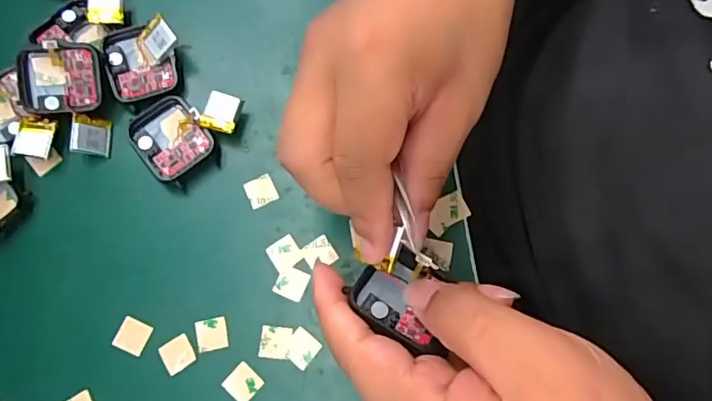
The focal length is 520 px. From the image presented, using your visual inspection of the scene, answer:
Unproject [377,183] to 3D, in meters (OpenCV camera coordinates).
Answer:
(0.008, -0.006, 0.189)

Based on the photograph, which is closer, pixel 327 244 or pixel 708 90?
pixel 708 90

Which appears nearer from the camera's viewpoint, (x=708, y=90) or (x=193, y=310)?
(x=708, y=90)

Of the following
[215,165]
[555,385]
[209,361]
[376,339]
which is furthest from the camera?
[215,165]

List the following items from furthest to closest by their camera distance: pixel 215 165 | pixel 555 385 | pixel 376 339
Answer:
pixel 215 165, pixel 376 339, pixel 555 385

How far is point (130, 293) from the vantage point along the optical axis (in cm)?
26.5

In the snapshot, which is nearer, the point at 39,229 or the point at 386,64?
the point at 386,64

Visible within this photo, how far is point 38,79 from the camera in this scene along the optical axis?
0.927 feet

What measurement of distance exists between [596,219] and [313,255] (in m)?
0.138

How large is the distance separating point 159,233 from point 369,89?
0.155m

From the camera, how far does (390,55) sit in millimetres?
178

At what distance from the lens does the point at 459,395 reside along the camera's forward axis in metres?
0.182

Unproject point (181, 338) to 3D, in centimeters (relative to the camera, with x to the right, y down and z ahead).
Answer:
(-8.8, 6.9, 26.0)

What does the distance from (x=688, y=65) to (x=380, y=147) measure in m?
0.134

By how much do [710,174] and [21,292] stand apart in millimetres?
323

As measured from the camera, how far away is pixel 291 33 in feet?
1.003

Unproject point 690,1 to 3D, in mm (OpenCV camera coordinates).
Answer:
(134, -80, 208)

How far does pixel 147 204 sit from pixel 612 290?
0.779 feet

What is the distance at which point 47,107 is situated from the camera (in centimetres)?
27.8

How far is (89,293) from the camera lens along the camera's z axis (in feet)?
0.873

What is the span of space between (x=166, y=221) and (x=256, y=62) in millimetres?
105

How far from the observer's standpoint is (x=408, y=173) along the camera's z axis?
0.209m

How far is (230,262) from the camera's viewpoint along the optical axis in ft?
0.881
